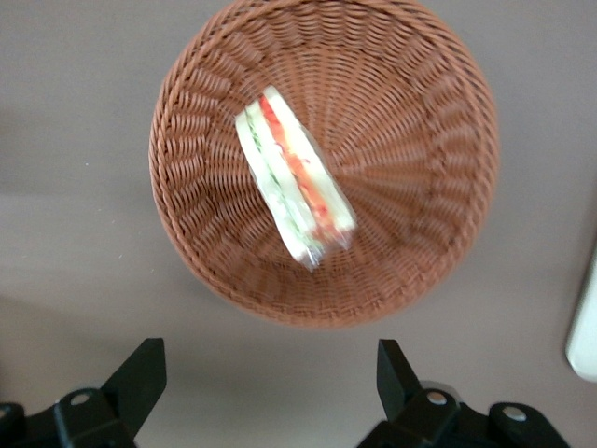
### At what distance from the camera does the surface at (109, 358) appear? No need to be exact. Tell me briefly.
Approximately 42cm.

### At what distance from the camera does the surface at (119, 43) appear? No need to be exact. Tell me briefly.
Approximately 33cm.

### At what distance from the camera does the round reddish-brown wicker basket at (420, 140) appear? No need to be exact. Tell me briefly.
Approximately 34cm.

### At what distance from the camera does the surface at (185, 415) appear? No need to be exact. Tell me briefly.
Approximately 44cm.

### At what distance from the camera does the surface at (461, 57) appear? No need to be exact. Tell me briefly.
Approximately 28cm.

### At what distance from the camera does the surface at (579, 232) appear? No need to be exact. Tell me briefly.
Approximately 37cm.

### Work out how far the surface at (430, 208) is from the camera's viewpoint. No need to be exact. Tell me briefly.
35cm from the camera.

